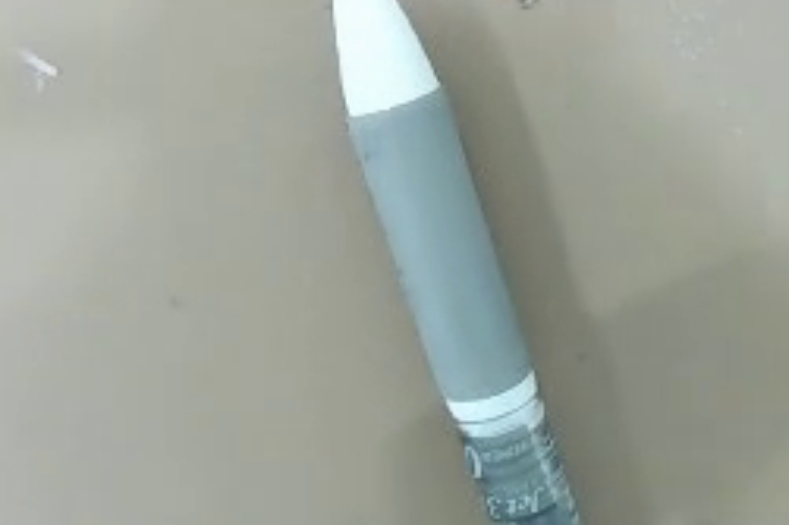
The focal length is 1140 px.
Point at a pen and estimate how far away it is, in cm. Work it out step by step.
Pixel: (400, 121)
Opposite edges: (462, 439), (546, 412)
Size in pixels = sqrt((546 - 462)^2 + (439 - 412)^2) = 88 px
Physical size: about 1.0 cm
Depth = focal length * physical size / size in pixels = 1140 * 1.0 / 88 = 13.0 cm
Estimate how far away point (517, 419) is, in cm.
13.2
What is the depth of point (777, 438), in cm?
14.3
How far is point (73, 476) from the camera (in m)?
0.142
